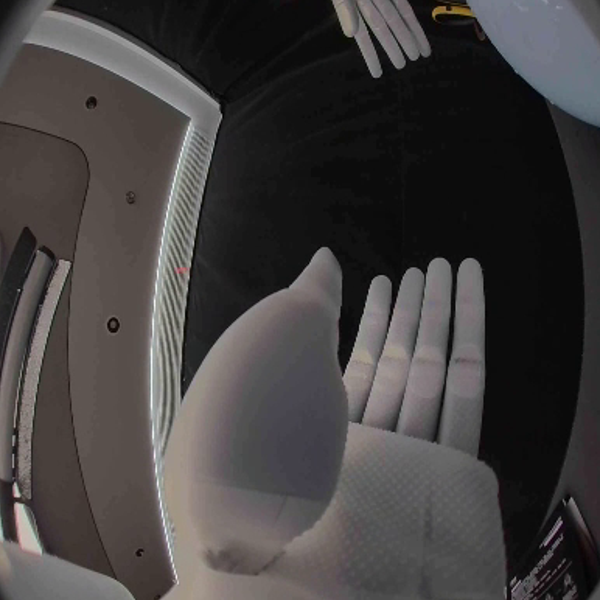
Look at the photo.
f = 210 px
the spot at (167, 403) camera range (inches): 47.7
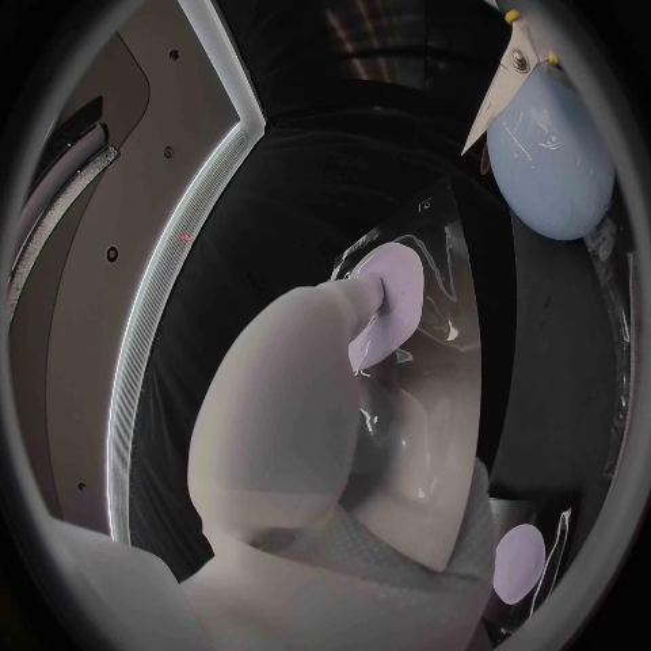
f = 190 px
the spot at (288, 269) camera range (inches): 31.4
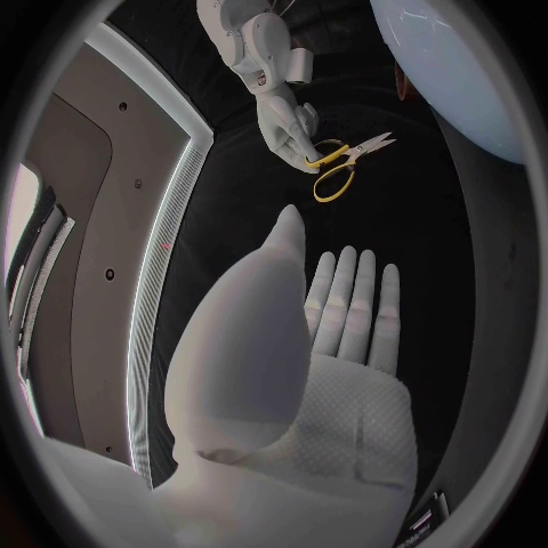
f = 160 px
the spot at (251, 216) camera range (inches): 31.6
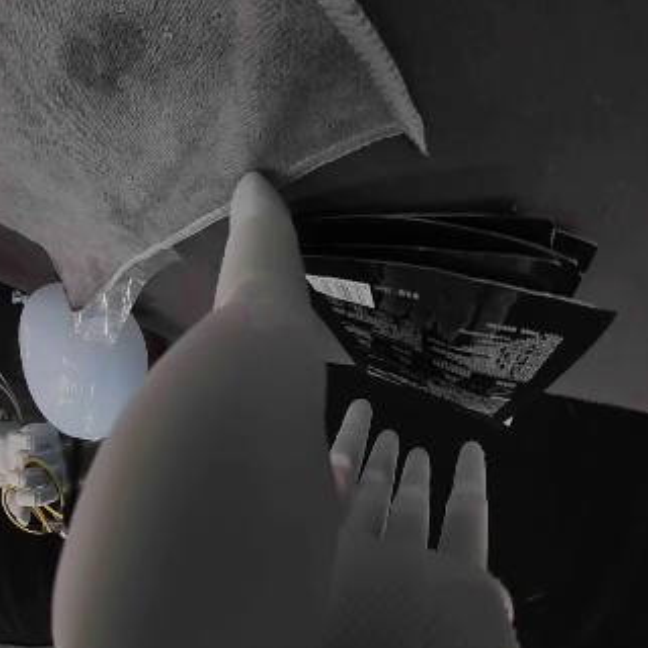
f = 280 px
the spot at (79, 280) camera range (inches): 7.8
